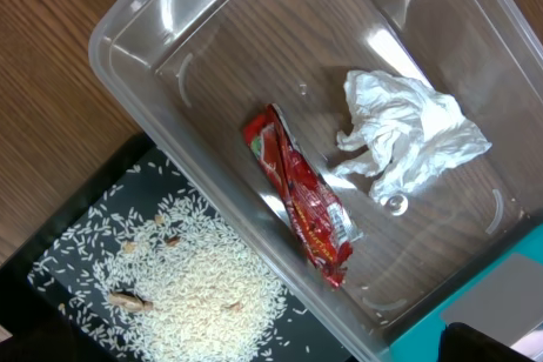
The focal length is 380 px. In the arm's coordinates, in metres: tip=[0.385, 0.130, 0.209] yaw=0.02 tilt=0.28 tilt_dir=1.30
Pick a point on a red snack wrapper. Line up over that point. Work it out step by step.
Red snack wrapper: pixel (323, 227)
Where the gripper would land: (240, 224)
Gap right in the image ≈ 0.064 m
Gap up in the image ≈ -0.018 m
Image right, in the arm's axes = (cos(yaw), sin(yaw)) = (cos(0.02), sin(0.02)) = (1.000, 0.020)
Image up, in the arm's axes = (-sin(yaw), cos(yaw)) = (-0.020, 1.000)
Move = gap right * image right + gap up * image up = 0.064 * (1.000, 0.020) + (-0.018) * (-0.020, 1.000) = (0.064, -0.017) m
New position = tip + move = (0.385, 0.130) + (0.064, -0.017) = (0.449, 0.113) m
Length of the move = sqrt(0.064^2 + (-0.017)^2) = 0.066 m
Lined up already (within 0.02 m)? 0.066 >= 0.02, so no
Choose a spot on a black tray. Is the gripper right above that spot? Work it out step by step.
Black tray: pixel (18, 306)
Where the gripper would land: (240, 224)
Gap right in the image ≈ -0.170 m
Gap up in the image ≈ -0.084 m
Image right, in the arm's axes = (cos(yaw), sin(yaw)) = (cos(0.02), sin(0.02)) = (1.000, 0.020)
Image up, in the arm's axes = (-sin(yaw), cos(yaw)) = (-0.020, 1.000)
Move = gap right * image right + gap up * image up = -0.170 * (1.000, 0.020) + (-0.084) * (-0.020, 1.000) = (-0.168, -0.087) m
New position = tip + move = (0.385, 0.130) + (-0.168, -0.087) = (0.217, 0.043) m
Length of the move = sqrt((-0.168)^2 + (-0.087)^2) = 0.189 m
Lined up (within 0.02 m)? 0.189 >= 0.02, so no
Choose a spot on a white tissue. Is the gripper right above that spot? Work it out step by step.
White tissue: pixel (415, 131)
Where the gripper would land: (240, 224)
Gap right in the image ≈ 0.114 m
Gap up in the image ≈ 0.053 m
Image right, in the arm's axes = (cos(yaw), sin(yaw)) = (cos(0.02), sin(0.02)) = (1.000, 0.020)
Image up, in the arm's axes = (-sin(yaw), cos(yaw)) = (-0.020, 1.000)
Move = gap right * image right + gap up * image up = 0.114 * (1.000, 0.020) + 0.053 * (-0.020, 1.000) = (0.113, 0.055) m
New position = tip + move = (0.385, 0.130) + (0.113, 0.055) = (0.498, 0.185) m
Length of the move = sqrt(0.113^2 + 0.055^2) = 0.126 m
Lined up (within 0.02 m)? 0.126 >= 0.02, so no
